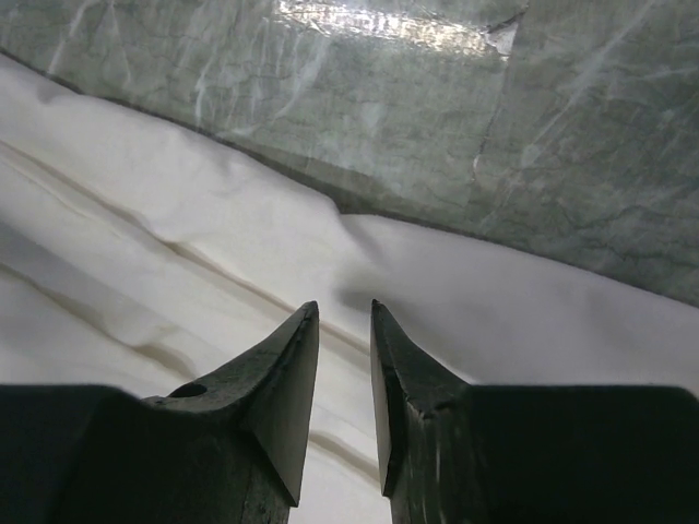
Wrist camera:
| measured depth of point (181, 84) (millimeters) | 168 |
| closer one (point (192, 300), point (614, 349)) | point (614, 349) |
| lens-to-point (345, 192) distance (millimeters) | 161 |
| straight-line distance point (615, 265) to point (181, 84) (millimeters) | 172 |
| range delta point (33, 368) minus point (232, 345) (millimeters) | 78 |
